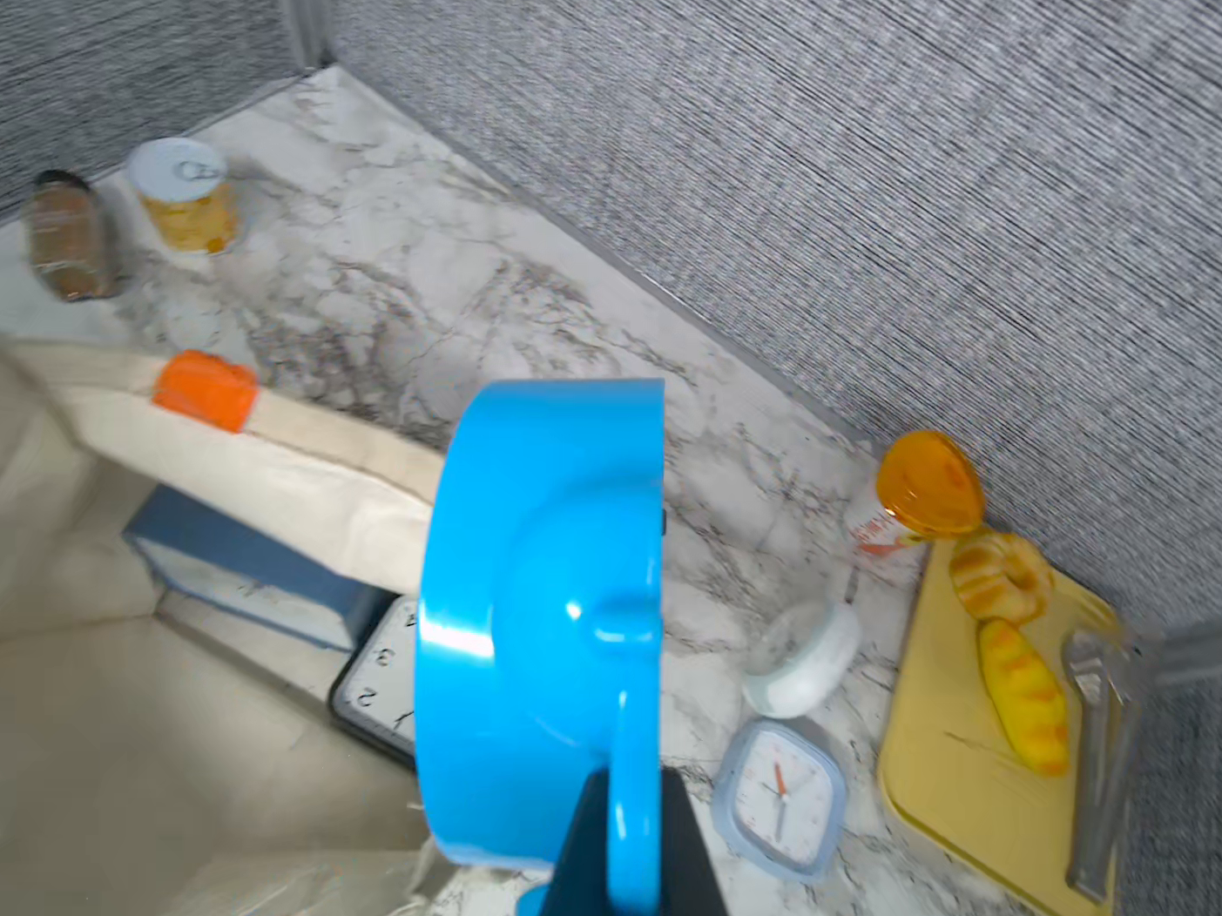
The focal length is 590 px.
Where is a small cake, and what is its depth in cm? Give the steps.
Position in the image: (997, 568)
Edges: (996, 618), (1005, 534)
Size in pixels = sqrt((1005 - 996)^2 + (618 - 534)^2) = 84 px
Physical size ≈ 8.0 cm
Distance from the camera = focal length * physical size / size in pixels = 590 * 8.0 / 84 = 56.2 cm
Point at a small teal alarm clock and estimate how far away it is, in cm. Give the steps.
Position in the image: (776, 807)
Edges: (718, 774), (841, 825)
Size in pixels = sqrt((841 - 718)^2 + (825 - 774)^2) = 133 px
Physical size ≈ 10.3 cm
Distance from the camera = focal length * physical size / size in pixels = 590 * 10.3 / 133 = 45.7 cm
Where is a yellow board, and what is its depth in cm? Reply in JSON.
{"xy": [968, 796], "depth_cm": 52.2}
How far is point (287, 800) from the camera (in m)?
0.385
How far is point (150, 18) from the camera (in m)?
0.557
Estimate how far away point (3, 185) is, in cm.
54.1
